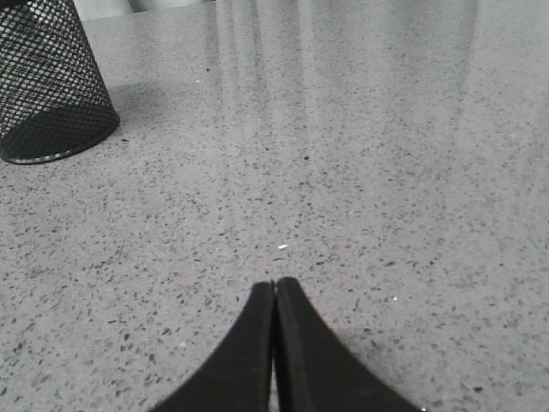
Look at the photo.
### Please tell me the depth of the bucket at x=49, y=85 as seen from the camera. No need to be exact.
0.26 metres

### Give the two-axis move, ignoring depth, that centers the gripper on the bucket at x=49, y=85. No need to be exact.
0.14 metres to the left, then 0.04 metres up

